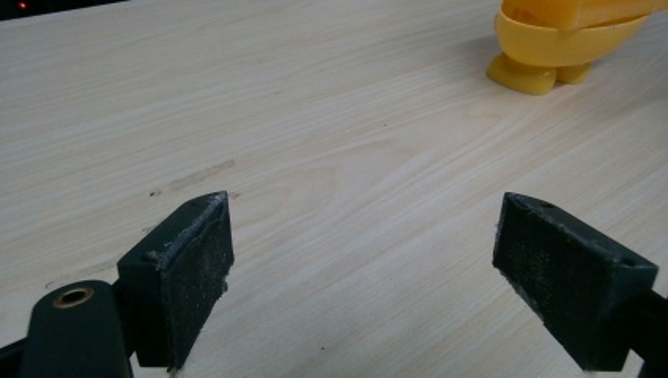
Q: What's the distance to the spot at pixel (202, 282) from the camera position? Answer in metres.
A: approx. 0.078 m
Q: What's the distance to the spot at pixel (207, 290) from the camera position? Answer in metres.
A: approx. 0.081 m
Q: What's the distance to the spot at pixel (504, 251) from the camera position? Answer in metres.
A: approx. 0.093 m
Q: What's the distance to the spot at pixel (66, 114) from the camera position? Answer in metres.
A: approx. 0.242 m
